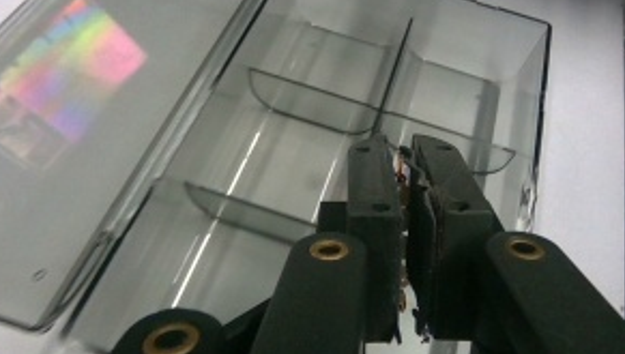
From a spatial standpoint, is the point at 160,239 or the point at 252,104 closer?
the point at 160,239

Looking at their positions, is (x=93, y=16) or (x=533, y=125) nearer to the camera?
(x=533, y=125)

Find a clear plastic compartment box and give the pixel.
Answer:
(527, 78)

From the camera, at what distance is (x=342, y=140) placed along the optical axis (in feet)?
0.708

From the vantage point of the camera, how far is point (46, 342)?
0.172 metres

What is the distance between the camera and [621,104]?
0.236 metres

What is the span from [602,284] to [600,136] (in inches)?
3.14

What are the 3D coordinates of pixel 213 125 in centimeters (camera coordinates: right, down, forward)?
(-3.9, -2.1, 19.0)

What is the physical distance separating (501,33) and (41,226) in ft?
0.700

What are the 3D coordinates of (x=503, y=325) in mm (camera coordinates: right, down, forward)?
(27, 21, 63)

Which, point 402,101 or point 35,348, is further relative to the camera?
point 402,101

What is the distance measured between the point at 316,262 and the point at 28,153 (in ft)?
0.599

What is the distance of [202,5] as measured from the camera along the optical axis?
25.3 centimetres

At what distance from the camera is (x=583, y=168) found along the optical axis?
216 mm

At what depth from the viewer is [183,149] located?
0.167 metres

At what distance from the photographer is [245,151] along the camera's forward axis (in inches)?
8.32

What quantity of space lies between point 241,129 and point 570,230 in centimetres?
15.5

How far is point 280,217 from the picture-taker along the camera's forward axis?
6.84 inches
